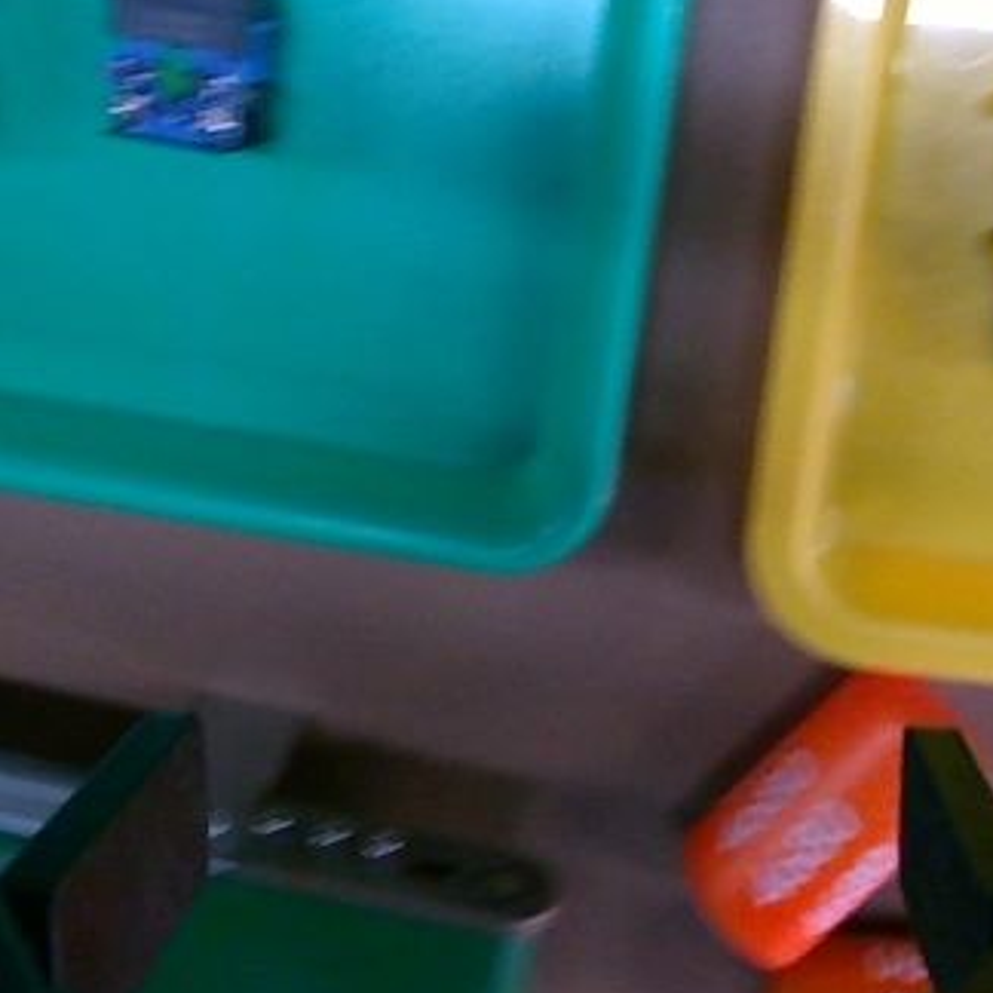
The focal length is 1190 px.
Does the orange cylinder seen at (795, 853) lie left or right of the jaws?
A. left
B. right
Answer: B. right
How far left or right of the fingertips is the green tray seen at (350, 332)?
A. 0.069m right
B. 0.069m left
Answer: B. 0.069m left
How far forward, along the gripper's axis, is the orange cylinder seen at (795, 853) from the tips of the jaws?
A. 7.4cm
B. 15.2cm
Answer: B. 15.2cm
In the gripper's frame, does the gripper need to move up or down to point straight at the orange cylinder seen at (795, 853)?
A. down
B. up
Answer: A. down
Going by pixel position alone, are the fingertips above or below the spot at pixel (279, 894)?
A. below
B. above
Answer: B. above
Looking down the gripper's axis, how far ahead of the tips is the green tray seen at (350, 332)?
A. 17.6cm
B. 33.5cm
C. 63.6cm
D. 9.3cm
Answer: A. 17.6cm
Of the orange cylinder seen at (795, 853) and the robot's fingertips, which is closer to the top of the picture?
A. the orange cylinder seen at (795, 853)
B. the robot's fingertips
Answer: B. the robot's fingertips
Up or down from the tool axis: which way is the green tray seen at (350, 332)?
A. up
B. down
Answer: A. up
